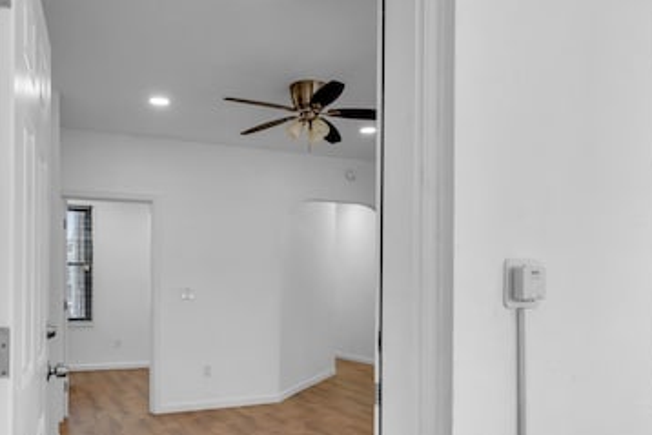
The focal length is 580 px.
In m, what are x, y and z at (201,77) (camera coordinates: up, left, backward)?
(0.93, 0.84, -4.12)

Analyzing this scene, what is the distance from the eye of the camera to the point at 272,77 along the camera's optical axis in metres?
4.13

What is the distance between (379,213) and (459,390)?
50 cm

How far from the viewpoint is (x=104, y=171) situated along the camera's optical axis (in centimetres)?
556

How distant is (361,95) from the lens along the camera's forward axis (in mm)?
4611

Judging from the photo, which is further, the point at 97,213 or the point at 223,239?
the point at 97,213

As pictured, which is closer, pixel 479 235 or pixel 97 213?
pixel 479 235

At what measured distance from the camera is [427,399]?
129 centimetres

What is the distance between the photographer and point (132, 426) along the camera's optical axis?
5.02 m

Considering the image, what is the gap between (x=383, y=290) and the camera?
1.47 meters

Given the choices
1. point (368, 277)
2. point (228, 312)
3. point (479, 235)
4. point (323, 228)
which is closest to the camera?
point (479, 235)

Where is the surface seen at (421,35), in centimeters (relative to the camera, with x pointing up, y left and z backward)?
(42, -22, -140)

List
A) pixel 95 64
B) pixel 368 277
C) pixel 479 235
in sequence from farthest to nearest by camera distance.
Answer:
1. pixel 368 277
2. pixel 95 64
3. pixel 479 235

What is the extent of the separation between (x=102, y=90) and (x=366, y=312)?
5763 mm

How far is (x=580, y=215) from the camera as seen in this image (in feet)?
4.76

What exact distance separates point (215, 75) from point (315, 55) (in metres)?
0.76

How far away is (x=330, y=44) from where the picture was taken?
3547 millimetres

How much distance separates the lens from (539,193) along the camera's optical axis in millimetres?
1402

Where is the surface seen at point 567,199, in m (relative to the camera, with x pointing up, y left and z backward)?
(0.04, -0.60, -1.44)

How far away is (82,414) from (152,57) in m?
3.55

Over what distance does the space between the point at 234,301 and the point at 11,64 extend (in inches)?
193

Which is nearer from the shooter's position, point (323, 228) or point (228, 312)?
point (228, 312)

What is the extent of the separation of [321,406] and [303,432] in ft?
3.42
